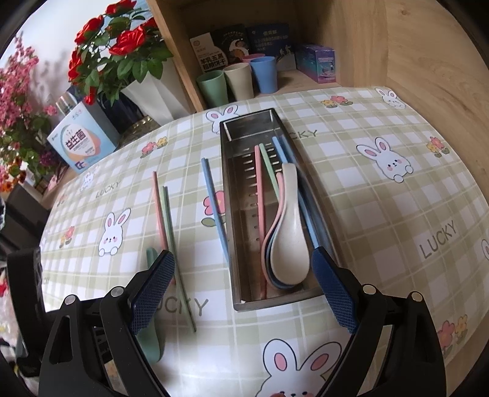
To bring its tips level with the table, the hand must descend 2.7 in.
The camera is 7.5 in above the table.
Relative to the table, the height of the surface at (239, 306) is 1.6 in.
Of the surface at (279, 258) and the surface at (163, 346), the surface at (163, 346) is lower.
